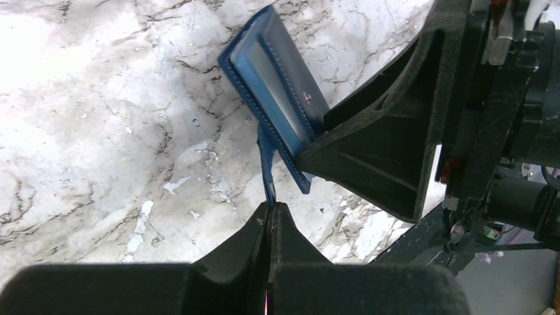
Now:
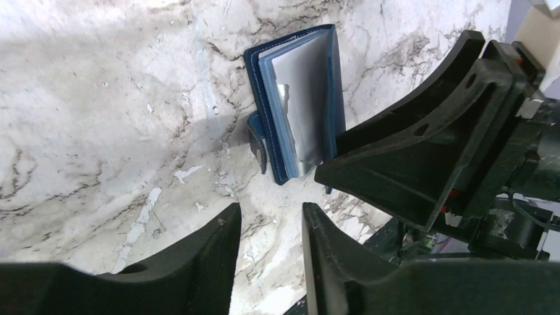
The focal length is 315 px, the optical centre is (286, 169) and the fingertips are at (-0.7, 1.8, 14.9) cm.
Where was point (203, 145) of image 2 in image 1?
[189, 156]
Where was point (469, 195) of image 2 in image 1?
[462, 173]
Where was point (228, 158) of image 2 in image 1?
[217, 167]
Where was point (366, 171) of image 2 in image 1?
[342, 156]
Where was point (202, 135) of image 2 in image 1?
[186, 148]
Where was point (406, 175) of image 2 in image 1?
[385, 157]
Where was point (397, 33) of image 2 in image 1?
[405, 8]
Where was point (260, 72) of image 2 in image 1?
[240, 75]
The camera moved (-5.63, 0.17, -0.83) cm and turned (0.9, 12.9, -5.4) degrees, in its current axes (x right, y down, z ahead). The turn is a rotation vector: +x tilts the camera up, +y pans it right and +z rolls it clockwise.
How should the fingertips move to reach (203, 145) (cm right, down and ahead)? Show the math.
Match in image 1: (189, 156)
Lens distortion: small
With the camera's turn undone = (189, 156) rotated by (-0.9, -12.9, 5.4) degrees = (106, 146)
Shift in x = 106 - 203 = -97 px
Pixels from centre = 106 - 286 = -180 px
Depth = (focal length * move right - pixels from centre * move ahead) / shift = (315 * (-5.63) - (-180) * (-0.83)) / (-97) = (-1773.45 - 149.4) / (-97) = -1922.85 / (-97) = 19.8 cm
Right of the camera = (x - centre x) * depth / focal length = (203 - 286) * 19.8 / 315 = -5.2 cm
Down from the camera = (y - centre y) * depth / focal length = (145 - 169) * 19.8 / 315 = -1.5 cm
Offset = (right, down, depth) - fingertips = (-5.2, -1.5, 19.8) - (-0.7, 1.8, 14.9) = (-4.5, -3.3, 4.9) cm
Between the fingers? no
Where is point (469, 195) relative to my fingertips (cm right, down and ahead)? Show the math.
Match in image 1: (462, 173)
Lens distortion: small
With the camera's turn undone = (462, 173) rotated by (-0.9, -12.9, 5.4) degrees = (377, 189)
Shift in x = 377 - 469 = -92 px
Pixels from centre = 377 - 286 = 91 px
Depth = (focal length * move right - pixels from centre * move ahead) / shift = (315 * (-5.63) - 91 * (-0.83)) / (-92) = (-1773.45 - (-75.53)) / (-92) = -1697.92 / (-92) = 18.5 cm
Right of the camera = (x - centre x) * depth / focal length = (469 - 286) * 18.5 / 315 = 10.7 cm
Down from the camera = (y - centre y) * depth / focal length = (195 - 169) * 18.5 / 315 = 1.5 cm
Offset = (right, down, depth) - fingertips = (10.7, 1.5, 18.5) - (-0.7, 1.8, 14.9) = (11.4, -0.3, 3.6) cm
Between the fingers? no
